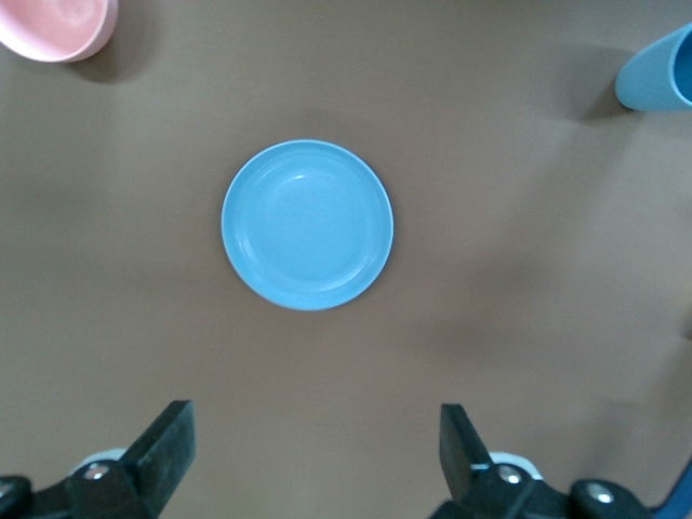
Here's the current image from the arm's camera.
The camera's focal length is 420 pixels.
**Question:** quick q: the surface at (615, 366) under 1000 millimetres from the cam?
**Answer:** yes

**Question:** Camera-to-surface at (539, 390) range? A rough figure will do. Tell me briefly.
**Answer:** It's about 547 millimetres away.

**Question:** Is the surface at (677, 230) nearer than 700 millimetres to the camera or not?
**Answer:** yes

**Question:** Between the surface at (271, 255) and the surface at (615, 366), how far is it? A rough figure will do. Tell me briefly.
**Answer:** Just about 462 millimetres.

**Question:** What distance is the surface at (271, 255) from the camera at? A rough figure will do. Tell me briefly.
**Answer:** The surface at (271, 255) sits about 509 millimetres away.

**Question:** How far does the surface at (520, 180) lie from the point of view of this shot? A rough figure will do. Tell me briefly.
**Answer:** Roughly 485 millimetres.

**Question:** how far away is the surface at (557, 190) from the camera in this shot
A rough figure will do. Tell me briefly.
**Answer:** Approximately 486 millimetres.

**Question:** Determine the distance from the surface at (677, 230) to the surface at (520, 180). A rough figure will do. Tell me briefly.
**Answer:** It comes to 200 millimetres.

